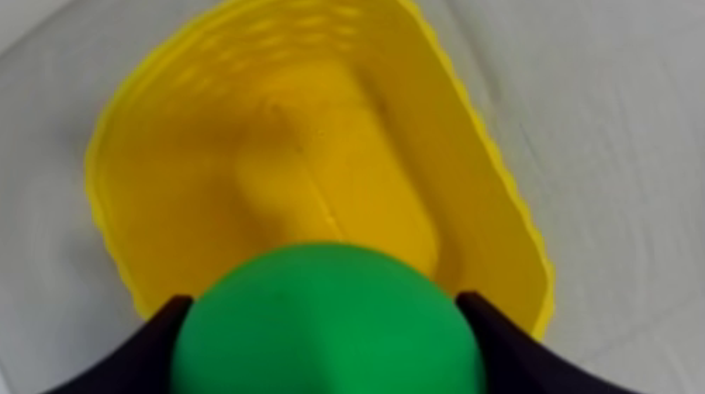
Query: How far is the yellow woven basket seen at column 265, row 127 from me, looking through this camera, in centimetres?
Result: About 35.4 cm from the camera.
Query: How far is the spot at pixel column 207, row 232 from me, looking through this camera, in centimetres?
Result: About 33.4 cm from the camera.
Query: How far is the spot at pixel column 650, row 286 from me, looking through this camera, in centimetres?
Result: About 33.9 cm from the camera.
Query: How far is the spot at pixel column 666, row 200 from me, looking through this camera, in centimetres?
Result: About 33.5 cm from the camera.
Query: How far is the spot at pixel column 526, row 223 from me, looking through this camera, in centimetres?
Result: About 23.5 cm from the camera.
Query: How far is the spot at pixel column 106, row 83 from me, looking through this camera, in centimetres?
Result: About 37.7 cm from the camera.
